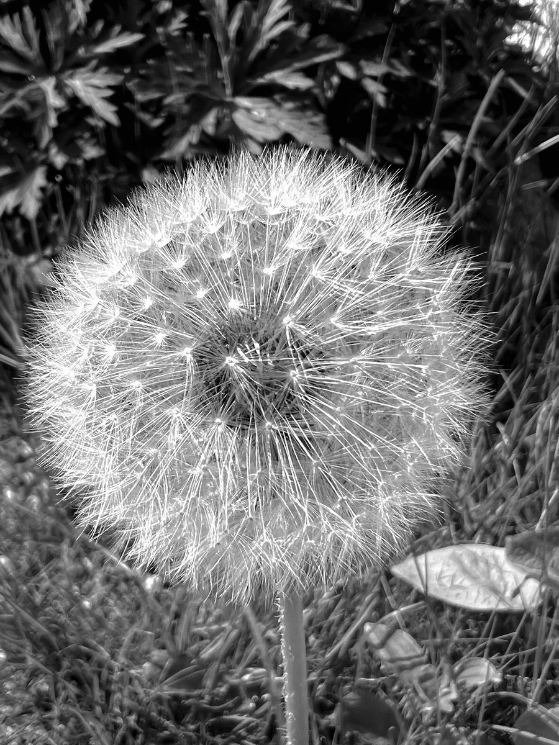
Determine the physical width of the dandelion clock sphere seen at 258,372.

It measures about 5 cm.

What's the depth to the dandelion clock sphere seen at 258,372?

Roughly 14 cm.

